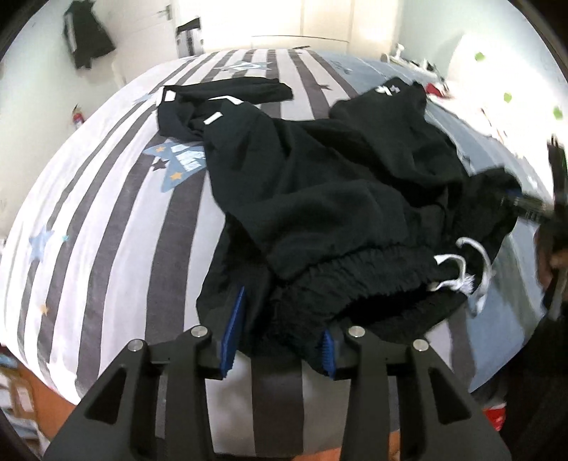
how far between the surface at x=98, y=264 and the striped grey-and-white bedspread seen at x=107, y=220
6.6 centimeters
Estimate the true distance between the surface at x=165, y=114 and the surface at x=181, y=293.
30.0 centimeters
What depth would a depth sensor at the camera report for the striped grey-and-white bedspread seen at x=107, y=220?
22.1 centimeters
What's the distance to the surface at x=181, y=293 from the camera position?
17.6 centimeters
